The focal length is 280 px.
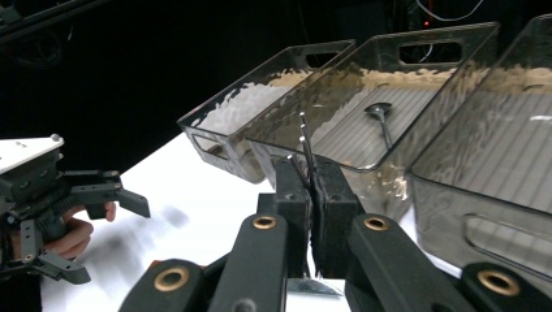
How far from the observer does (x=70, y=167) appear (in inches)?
38.58

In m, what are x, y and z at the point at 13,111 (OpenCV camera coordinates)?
(-0.800, -0.137, 0.858)

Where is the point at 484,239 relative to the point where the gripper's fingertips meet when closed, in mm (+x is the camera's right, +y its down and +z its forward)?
(141, 54, 89)

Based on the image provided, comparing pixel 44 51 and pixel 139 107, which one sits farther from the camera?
pixel 139 107

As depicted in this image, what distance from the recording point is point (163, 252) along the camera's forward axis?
0.321 m

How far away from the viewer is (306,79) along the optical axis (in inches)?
14.56

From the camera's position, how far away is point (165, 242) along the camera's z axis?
335mm

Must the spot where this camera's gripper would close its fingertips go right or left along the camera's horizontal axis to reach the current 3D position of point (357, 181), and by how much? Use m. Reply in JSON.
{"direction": "right", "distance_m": 0.050}

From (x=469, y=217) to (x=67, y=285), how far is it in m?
0.422

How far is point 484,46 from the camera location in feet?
0.913

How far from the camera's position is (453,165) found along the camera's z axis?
226 millimetres

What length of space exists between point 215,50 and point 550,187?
1208 millimetres

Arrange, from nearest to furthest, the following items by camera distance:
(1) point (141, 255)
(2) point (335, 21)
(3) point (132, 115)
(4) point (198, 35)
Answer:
(1) point (141, 255) < (3) point (132, 115) < (4) point (198, 35) < (2) point (335, 21)

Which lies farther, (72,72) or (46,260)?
(72,72)

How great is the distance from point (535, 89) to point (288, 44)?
128.5 centimetres

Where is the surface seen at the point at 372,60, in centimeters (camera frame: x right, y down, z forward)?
(14.4, -14.2, 42.0)

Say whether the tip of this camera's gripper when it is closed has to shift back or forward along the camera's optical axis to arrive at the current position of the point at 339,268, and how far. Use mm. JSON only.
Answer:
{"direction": "back", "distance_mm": 36}

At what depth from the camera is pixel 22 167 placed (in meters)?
0.266

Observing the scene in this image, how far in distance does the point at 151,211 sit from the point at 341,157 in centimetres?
27.3

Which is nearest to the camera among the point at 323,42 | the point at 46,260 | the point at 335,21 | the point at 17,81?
the point at 46,260

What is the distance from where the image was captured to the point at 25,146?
0.271m

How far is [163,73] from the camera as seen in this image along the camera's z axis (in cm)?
110.7

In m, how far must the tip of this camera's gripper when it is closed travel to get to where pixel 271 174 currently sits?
0.200

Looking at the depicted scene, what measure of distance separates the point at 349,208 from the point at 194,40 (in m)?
1.235

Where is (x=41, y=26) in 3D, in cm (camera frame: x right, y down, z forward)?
(-69.5, -38.3, 83.3)

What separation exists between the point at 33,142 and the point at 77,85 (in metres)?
0.824

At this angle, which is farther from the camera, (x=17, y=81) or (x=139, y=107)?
(x=139, y=107)
